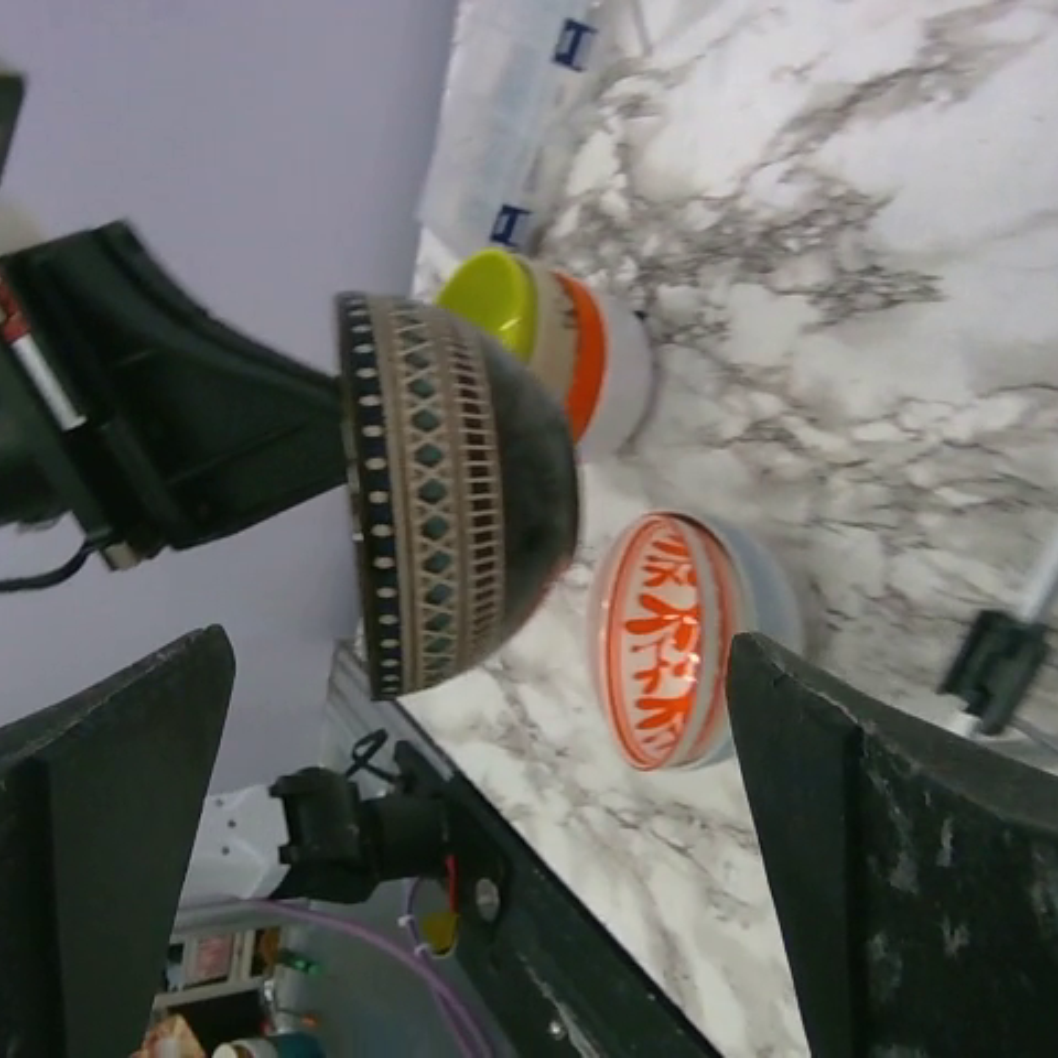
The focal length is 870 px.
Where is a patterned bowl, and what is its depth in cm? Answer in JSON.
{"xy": [461, 457], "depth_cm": 19.7}
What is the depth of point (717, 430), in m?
0.462
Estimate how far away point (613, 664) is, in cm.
43.7
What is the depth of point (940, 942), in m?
0.074
